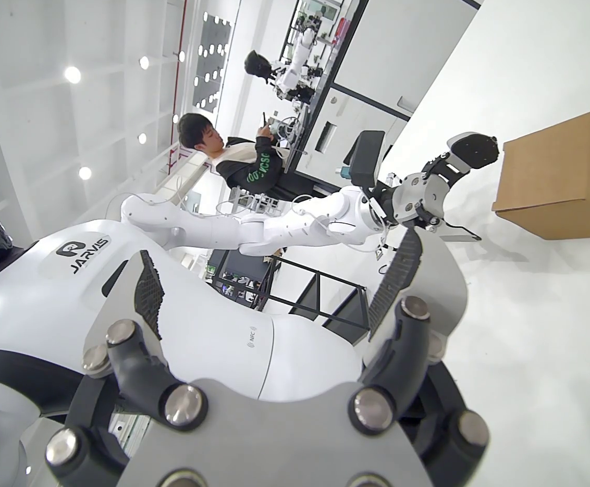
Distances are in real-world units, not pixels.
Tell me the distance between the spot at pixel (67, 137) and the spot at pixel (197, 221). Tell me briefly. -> Straight line: 199.0 in.
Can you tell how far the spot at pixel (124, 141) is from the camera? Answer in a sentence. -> The camera is 193.0 in from the spot at pixel (124, 141).
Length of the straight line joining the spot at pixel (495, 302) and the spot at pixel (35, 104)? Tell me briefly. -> Approximately 208.1 in.
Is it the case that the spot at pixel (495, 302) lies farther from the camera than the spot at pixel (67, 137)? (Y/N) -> N.
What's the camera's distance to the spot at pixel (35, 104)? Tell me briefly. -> Depth: 121.3 in.
